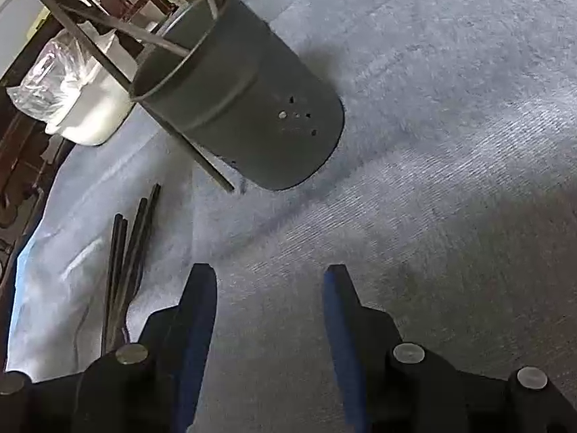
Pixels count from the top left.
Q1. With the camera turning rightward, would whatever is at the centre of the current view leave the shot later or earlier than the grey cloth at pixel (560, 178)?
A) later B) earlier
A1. B) earlier

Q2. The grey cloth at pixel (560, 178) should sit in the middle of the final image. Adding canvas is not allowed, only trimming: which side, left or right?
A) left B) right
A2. A) left

